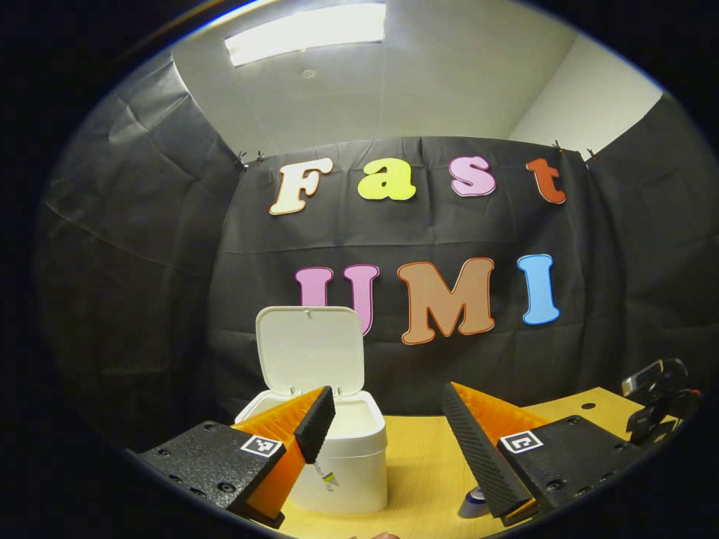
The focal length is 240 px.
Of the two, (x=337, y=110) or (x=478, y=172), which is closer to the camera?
(x=478, y=172)

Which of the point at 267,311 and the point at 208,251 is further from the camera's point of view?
the point at 208,251

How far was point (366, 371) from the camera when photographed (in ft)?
2.36

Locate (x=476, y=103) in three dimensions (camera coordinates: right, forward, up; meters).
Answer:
(0.902, 1.307, 1.573)

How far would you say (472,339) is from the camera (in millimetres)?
655

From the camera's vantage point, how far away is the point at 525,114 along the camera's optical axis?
1.20m

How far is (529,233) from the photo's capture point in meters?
0.67

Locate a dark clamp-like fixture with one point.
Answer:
(658, 400)

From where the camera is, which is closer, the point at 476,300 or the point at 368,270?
the point at 476,300

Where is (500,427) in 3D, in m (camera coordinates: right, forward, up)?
(0.062, 0.071, -0.084)

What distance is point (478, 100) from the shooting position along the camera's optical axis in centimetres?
127.1

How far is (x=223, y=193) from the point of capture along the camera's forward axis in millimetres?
892

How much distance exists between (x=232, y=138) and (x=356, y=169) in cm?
190.6

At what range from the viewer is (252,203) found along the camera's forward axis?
3.165ft

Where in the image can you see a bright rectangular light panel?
(304, 31)

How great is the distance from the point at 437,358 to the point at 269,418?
0.69 m

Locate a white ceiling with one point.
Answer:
(447, 83)

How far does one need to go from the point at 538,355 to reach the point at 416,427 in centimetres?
47.0

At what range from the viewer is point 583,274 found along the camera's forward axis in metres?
0.56

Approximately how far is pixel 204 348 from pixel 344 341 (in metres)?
0.73
